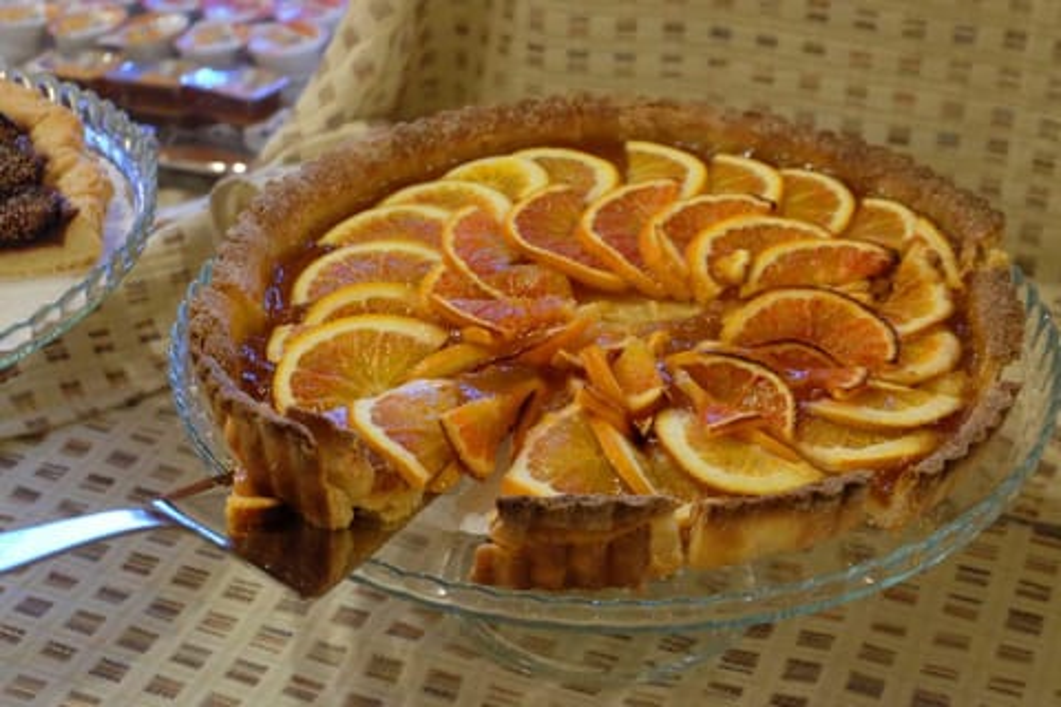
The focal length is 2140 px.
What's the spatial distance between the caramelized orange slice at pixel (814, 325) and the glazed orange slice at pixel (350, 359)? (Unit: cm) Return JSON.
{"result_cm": 16.0}

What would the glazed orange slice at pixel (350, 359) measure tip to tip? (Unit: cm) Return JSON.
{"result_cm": 6.2}

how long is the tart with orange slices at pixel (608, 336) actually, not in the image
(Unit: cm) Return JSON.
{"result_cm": 28.6}

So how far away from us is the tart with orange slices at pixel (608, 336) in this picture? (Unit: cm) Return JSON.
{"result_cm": 74.0}

